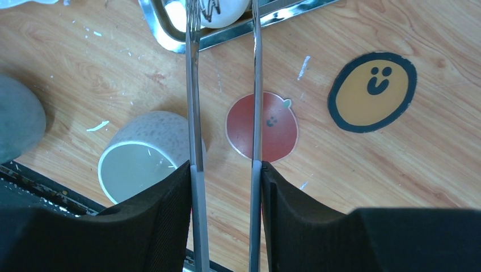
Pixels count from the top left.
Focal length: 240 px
Ignoring sideways offset, the tray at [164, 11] is ahead of the fingertips along the tool axis by 17 centimeters.
The left-right offset of the tray with respect to the end effector is 7 centimeters left.
